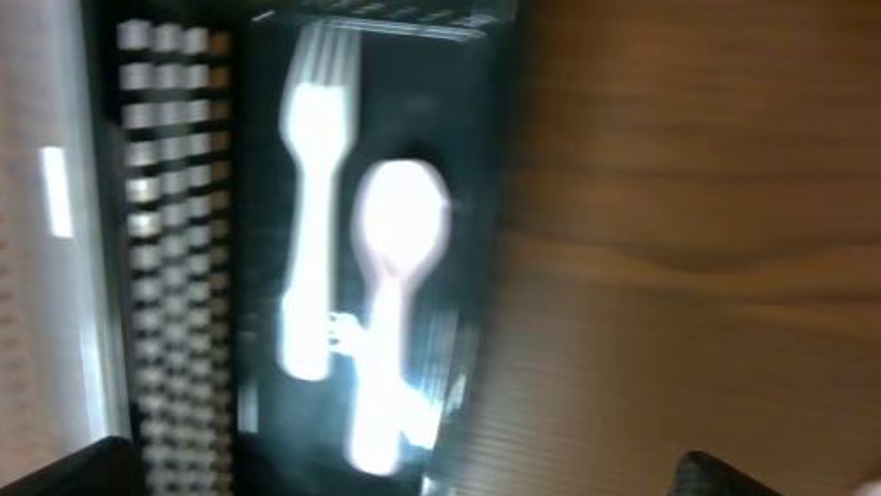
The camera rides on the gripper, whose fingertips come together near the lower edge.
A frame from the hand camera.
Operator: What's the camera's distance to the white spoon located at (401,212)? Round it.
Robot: 24 cm.
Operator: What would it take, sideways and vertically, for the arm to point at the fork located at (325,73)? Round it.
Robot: Left by 3 cm and up by 5 cm.
